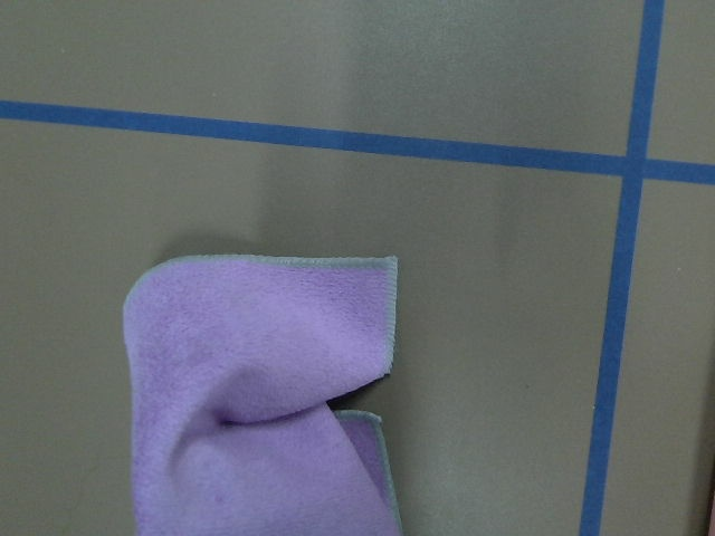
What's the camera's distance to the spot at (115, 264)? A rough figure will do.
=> Roughly 29 cm
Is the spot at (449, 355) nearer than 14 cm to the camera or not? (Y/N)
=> N
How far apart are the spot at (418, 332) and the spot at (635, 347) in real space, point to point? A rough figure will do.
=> Roughly 11 cm
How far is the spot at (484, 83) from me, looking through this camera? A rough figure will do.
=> Roughly 27 cm
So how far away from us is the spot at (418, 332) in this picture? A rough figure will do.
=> Roughly 28 cm
